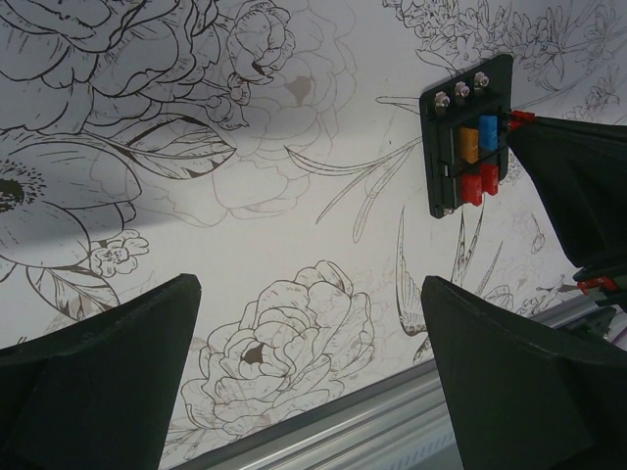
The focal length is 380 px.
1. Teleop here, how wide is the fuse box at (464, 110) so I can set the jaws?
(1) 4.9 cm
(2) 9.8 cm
1
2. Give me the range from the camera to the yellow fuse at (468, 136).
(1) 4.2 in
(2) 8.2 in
2
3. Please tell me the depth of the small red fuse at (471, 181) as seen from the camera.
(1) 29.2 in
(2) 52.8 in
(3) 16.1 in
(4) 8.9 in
4
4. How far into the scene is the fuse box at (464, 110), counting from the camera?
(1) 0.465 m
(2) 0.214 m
2
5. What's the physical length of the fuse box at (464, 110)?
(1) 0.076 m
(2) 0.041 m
1
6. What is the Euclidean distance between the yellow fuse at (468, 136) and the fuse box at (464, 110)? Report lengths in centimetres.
1.8 cm
